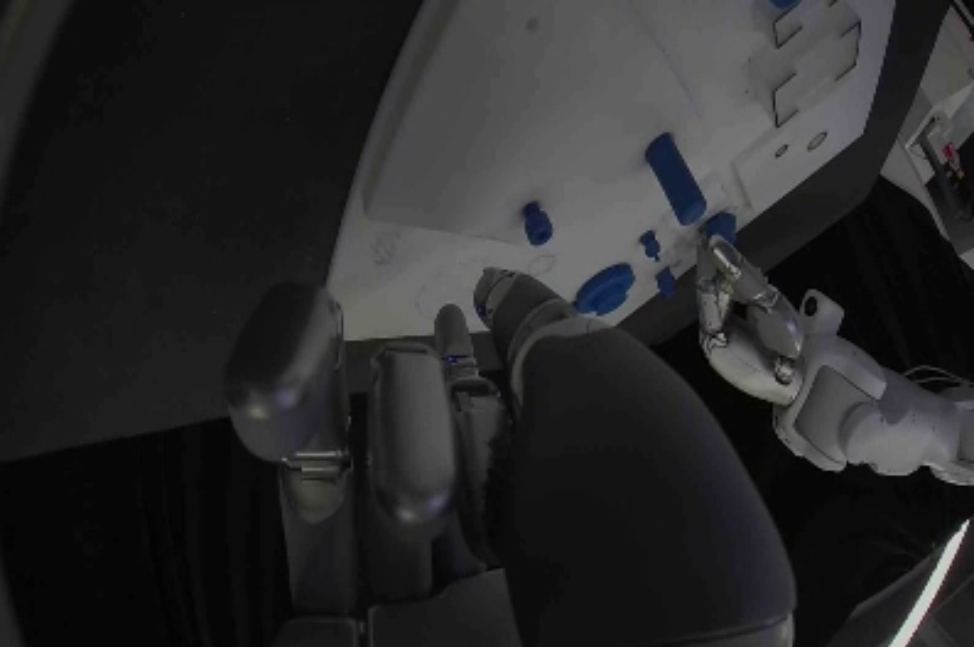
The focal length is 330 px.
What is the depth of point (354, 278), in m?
0.173
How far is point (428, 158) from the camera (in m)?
0.116
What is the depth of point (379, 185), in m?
0.116
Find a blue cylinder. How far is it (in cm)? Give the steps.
Pixel: (678, 182)
Endpoints: (656, 141), (697, 219)
Span in the image = √((697 - 656)² + (219 - 141)²) = 88 px
Real span ≈ 4.0 cm
Distance from the camera = focal length · real span / span in the image = 330 · 4.0 / 88 = 15.0 cm
